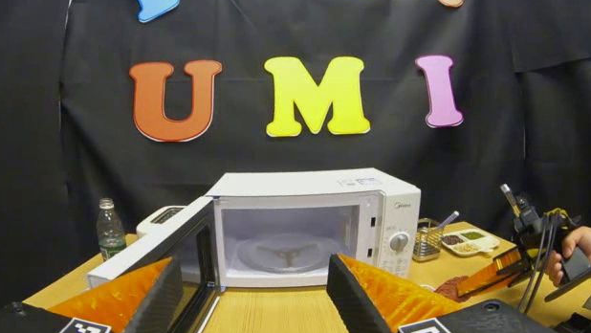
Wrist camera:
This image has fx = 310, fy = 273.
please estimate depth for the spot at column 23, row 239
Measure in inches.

24.5 in

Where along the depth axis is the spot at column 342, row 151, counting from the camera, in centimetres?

95.9 cm

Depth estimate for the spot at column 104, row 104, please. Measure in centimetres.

81.7 cm

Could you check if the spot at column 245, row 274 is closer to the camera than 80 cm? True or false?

true

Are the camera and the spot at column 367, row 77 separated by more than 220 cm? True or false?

false

